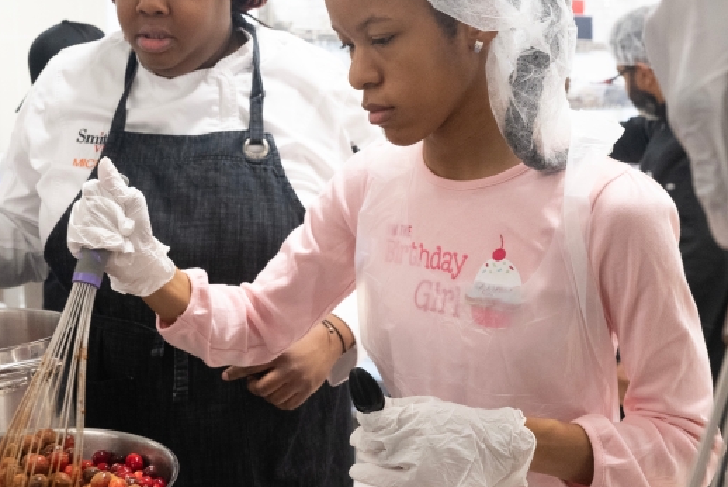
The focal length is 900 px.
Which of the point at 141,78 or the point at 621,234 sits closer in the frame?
the point at 621,234

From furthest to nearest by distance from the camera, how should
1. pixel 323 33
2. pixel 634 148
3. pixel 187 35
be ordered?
pixel 323 33 → pixel 634 148 → pixel 187 35

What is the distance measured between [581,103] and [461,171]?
4.70m

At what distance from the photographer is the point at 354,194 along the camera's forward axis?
47.4 inches

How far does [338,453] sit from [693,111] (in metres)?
1.15

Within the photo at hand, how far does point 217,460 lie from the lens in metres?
1.35

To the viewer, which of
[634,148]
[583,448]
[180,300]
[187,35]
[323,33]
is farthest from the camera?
[323,33]

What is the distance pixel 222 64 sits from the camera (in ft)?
4.78

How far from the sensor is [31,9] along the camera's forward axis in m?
4.93

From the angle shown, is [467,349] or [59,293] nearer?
[467,349]

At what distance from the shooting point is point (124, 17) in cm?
138

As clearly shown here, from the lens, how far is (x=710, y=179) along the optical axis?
0.45 m

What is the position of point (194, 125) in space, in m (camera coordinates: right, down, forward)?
(-0.27, -0.19, 1.43)

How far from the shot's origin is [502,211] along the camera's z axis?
1027mm

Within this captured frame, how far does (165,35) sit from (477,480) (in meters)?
0.85

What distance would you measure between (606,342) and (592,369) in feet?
0.11

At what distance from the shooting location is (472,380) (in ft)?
3.33

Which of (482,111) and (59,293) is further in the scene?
(59,293)

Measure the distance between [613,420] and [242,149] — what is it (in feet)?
2.31

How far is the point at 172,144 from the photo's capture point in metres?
1.40

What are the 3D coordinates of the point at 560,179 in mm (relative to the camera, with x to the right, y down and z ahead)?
(220, -72, 1028)

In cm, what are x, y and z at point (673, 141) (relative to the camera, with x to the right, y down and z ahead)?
(83, -28, 248)

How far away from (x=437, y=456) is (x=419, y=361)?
0.65 feet
